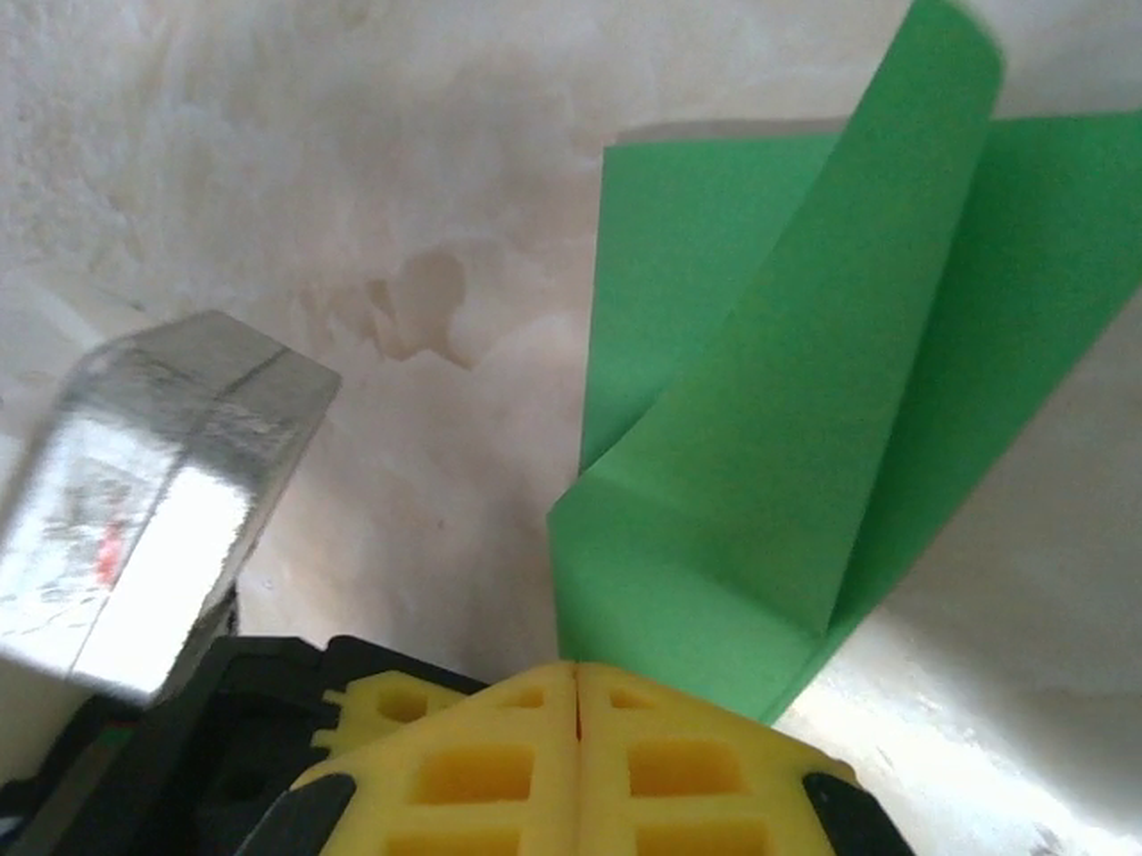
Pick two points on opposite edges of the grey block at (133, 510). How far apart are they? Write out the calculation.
Actual span ≈ 5.2 cm
Edge pixels: (46, 672), (235, 322)
Span in pixels = sqrt((235 - 46)^2 + (672 - 322)^2) = 398 px
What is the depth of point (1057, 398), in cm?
8.6
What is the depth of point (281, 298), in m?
0.217
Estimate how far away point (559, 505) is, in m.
0.141
